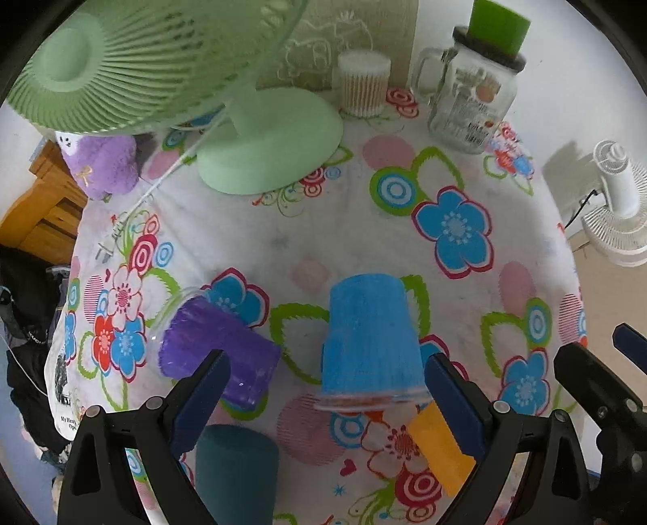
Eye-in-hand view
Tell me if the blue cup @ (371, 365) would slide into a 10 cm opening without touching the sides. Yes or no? yes
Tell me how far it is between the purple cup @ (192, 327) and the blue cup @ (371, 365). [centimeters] 11.0
